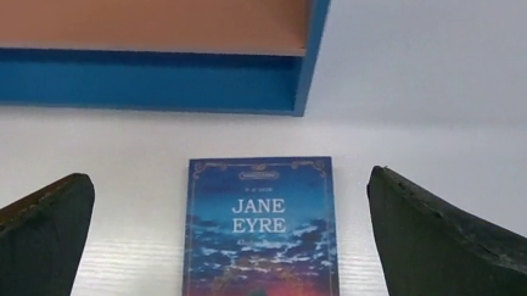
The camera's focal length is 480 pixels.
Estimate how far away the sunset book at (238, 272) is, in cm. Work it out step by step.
Real size ≈ 14.1 cm
Opposite edges: (184, 272), (337, 272)
Size in the image = 337 − 184 = 153 px
Distance from the camera = focal length × real size ÷ size in the image = 480 × 14.1 ÷ 153 = 44.2 cm
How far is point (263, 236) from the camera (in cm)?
45.4
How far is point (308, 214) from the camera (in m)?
0.46
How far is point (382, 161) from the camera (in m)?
0.51
